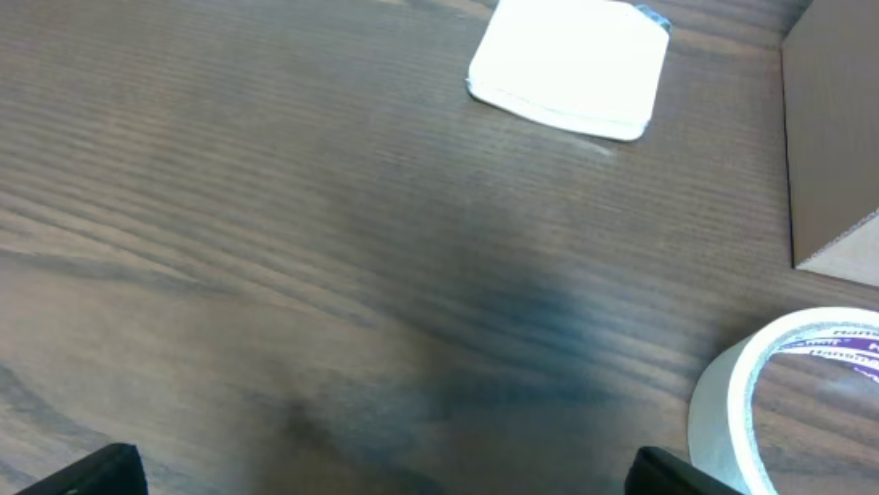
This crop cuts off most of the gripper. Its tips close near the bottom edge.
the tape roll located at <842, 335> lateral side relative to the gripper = right
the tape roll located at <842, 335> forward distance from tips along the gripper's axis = 3.0 in
